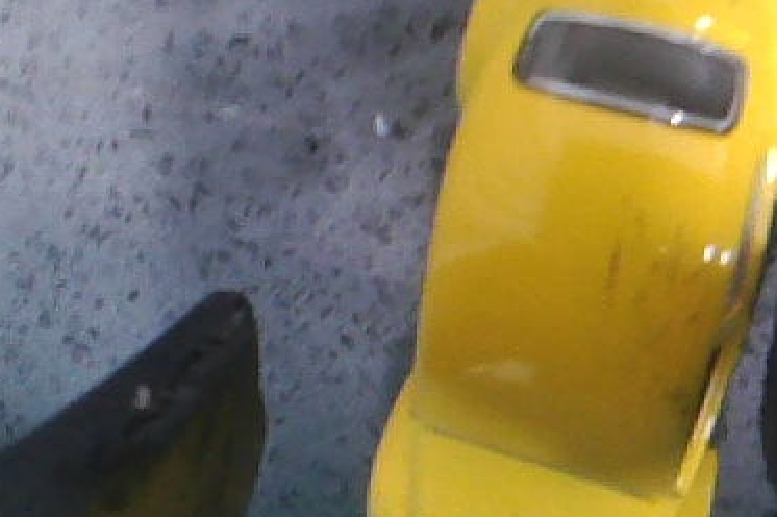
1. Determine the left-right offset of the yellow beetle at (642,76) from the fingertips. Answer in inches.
Roughly 0.6 in right for the yellow beetle at (642,76).
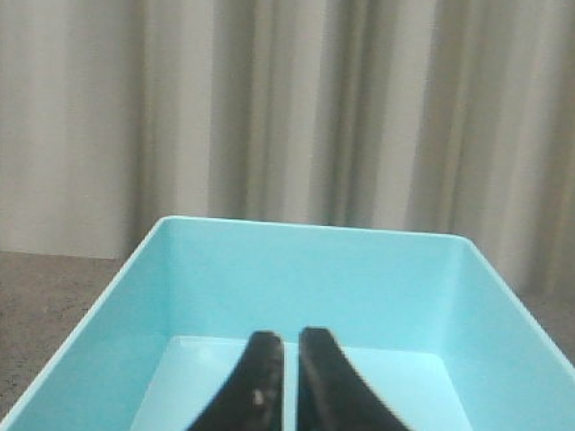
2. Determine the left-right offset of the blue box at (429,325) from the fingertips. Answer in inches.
Roughly 4.6 in right for the blue box at (429,325).
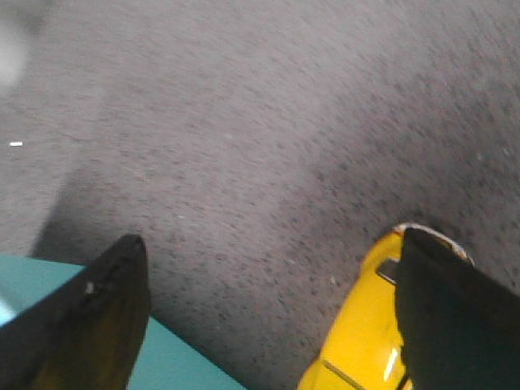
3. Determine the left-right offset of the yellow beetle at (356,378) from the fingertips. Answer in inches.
Roughly 1.5 in right for the yellow beetle at (356,378).
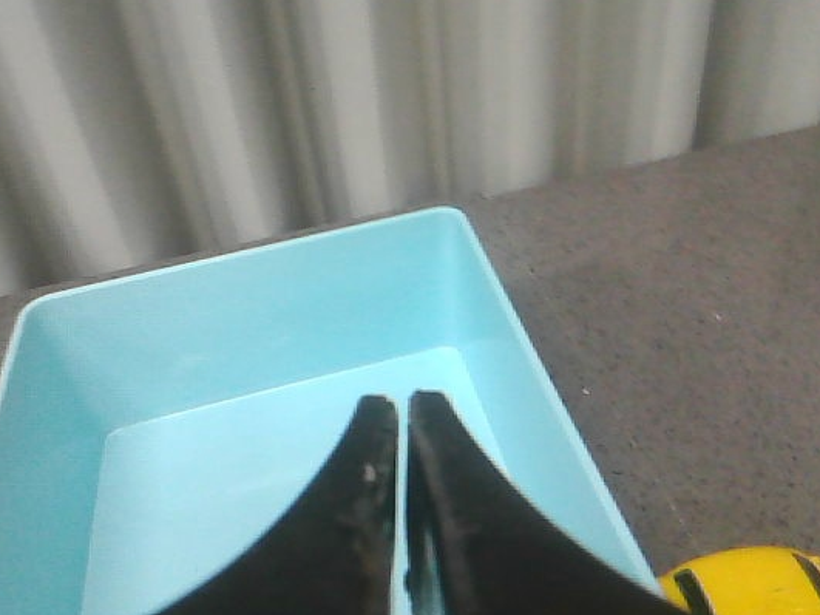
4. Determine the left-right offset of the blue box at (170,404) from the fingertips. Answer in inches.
Roughly 5.1 in left for the blue box at (170,404).
